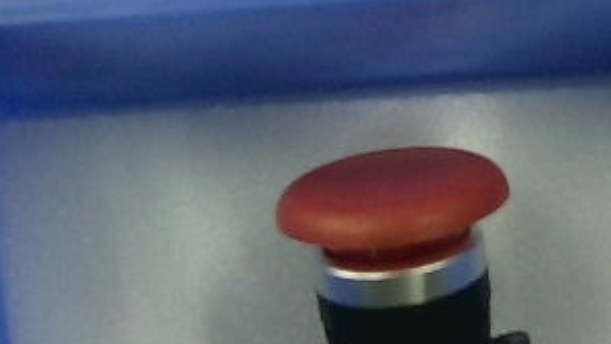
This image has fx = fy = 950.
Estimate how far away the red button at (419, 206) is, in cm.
15.6
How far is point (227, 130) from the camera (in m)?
0.180
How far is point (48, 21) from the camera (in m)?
0.141
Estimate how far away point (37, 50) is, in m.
0.152
